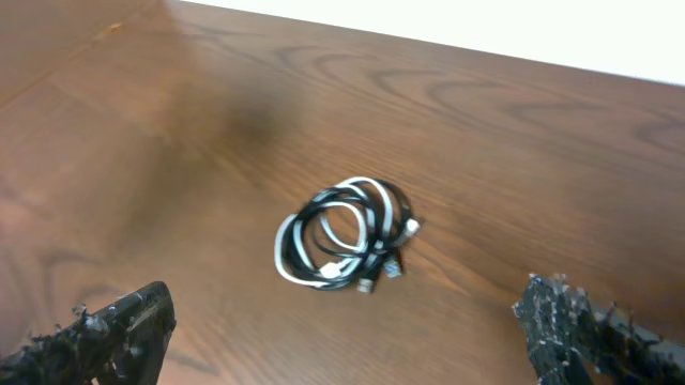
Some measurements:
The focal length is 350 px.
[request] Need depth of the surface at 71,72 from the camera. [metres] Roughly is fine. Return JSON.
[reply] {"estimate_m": 0.76}
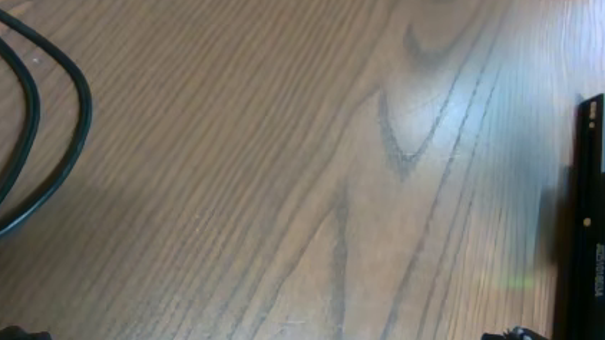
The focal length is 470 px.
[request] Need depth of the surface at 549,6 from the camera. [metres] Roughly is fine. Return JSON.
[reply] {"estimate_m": 0.52}
